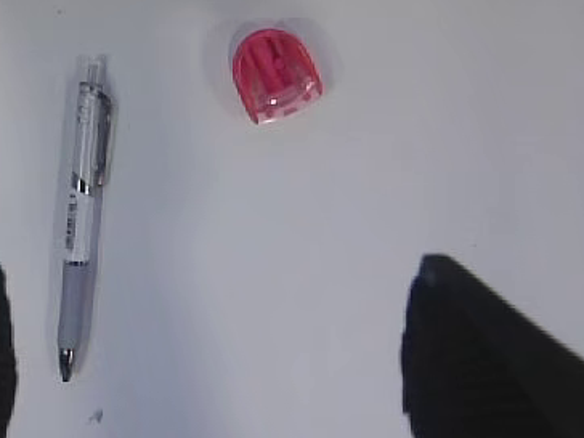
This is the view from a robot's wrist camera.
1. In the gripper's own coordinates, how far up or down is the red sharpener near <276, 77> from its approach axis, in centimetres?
down 6.0 centimetres
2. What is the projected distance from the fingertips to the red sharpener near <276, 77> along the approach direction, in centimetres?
about 23.3 centimetres
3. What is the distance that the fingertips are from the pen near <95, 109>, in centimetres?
about 25.4 centimetres
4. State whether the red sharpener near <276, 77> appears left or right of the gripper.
right
